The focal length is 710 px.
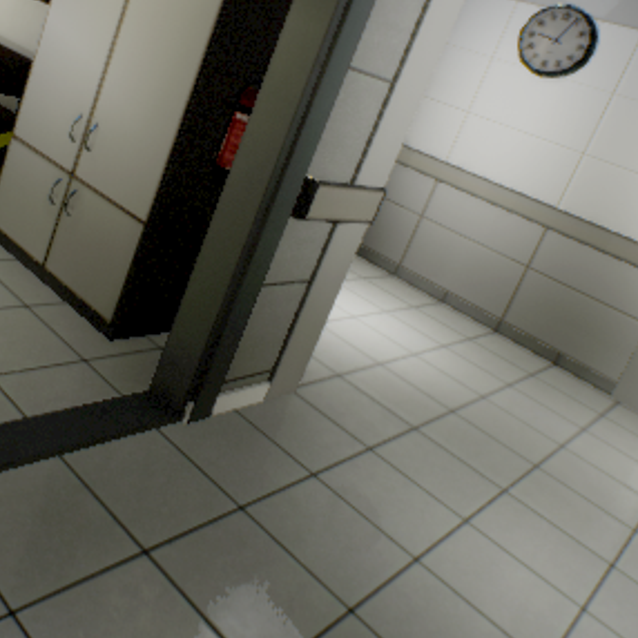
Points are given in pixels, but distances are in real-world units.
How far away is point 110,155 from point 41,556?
74.3 inches

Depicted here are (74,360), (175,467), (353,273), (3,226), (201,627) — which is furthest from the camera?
(353,273)

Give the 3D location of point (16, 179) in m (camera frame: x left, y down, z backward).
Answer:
(1.69, -0.77, -3.69)

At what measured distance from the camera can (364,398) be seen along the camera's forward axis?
415 cm

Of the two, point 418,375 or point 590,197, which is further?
point 590,197

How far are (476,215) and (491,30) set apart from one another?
1.60 meters

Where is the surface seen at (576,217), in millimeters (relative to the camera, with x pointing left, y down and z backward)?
(-1958, -855, -6005)

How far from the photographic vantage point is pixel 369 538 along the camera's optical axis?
299cm

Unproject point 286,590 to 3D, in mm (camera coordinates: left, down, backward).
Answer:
(135, 856, -2527)

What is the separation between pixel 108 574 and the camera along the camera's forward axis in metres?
2.21

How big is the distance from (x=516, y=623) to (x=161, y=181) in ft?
7.15

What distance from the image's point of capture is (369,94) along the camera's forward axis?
300cm

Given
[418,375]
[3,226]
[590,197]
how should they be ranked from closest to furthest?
[3,226] < [418,375] < [590,197]

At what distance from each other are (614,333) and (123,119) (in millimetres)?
4313

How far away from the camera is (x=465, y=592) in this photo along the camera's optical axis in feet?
9.76

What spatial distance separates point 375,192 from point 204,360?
3.71 ft

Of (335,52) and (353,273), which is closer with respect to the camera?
(335,52)

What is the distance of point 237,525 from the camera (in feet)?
8.84

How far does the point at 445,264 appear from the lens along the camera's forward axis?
21.8 feet

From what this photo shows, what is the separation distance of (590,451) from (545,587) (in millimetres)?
1755

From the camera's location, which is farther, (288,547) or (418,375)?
(418,375)

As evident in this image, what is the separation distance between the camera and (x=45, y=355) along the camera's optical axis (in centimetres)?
309

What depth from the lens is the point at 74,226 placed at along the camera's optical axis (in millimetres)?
3462
